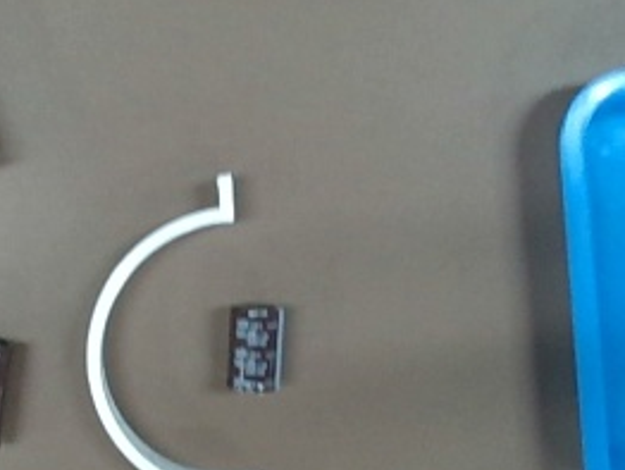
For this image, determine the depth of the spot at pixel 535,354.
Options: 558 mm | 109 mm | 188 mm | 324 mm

558 mm

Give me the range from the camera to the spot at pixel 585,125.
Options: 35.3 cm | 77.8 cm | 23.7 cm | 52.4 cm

52.4 cm

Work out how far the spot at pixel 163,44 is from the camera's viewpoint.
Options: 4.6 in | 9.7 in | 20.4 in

20.4 in

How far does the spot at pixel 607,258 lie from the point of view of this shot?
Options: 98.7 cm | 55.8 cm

55.8 cm

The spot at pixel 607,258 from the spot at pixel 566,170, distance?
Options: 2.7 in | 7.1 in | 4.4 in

2.7 in

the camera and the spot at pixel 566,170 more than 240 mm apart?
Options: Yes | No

Yes

